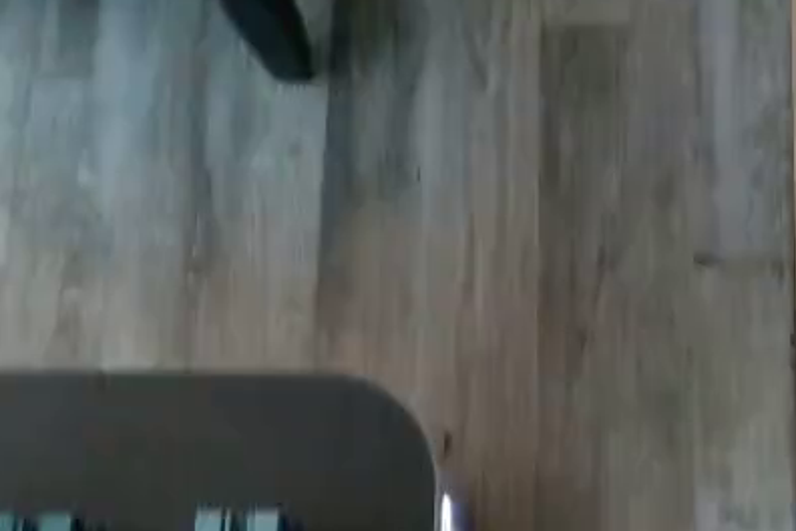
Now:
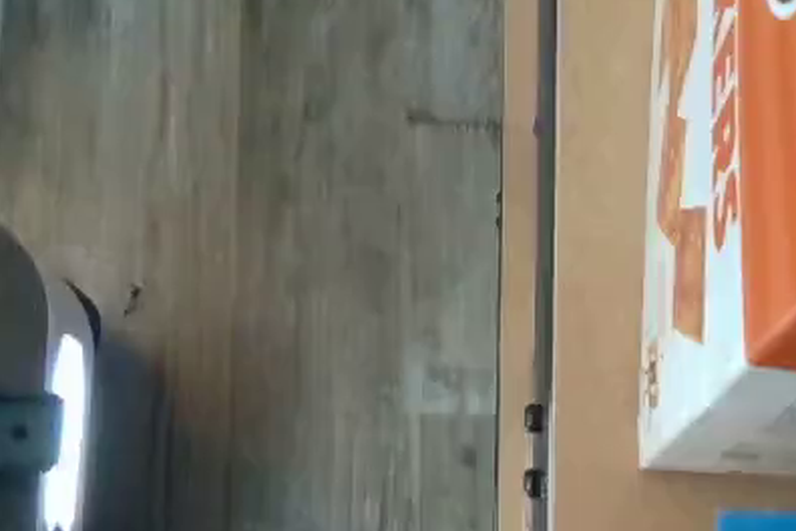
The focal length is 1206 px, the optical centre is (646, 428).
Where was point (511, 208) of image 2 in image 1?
out of view
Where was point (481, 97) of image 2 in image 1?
[767, 238]
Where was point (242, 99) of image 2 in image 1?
[541, 253]
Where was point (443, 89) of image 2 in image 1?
[729, 235]
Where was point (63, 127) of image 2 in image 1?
[379, 285]
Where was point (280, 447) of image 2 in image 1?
out of view
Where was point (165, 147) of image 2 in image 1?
[472, 301]
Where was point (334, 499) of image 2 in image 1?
out of view
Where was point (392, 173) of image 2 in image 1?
[683, 319]
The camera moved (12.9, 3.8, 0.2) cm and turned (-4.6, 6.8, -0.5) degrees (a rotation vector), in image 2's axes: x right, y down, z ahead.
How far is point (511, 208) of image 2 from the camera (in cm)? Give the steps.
Same point in image 1: out of view, so can't triangulate
Estimated depth ~ 101.8 cm
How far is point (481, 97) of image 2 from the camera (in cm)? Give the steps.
Same point in image 1: (767, 238)
Lens distortion: small
Corrected for the turn = (767, 238) rotated by (4.6, -6.8, 0.5) degrees = (626, 139)
Shift in x = 626 - 481 = 145 px
Pixels from centre = 626 - 646 = -20 px
Depth = (focal length * move right - pixels from centre * move ahead) / shift = (1206 * 12.9 - (-20) * 0.2) / 145 = (15557.4 - (-4)) / 145 = 15561.4 / 145 = 107.3 cm
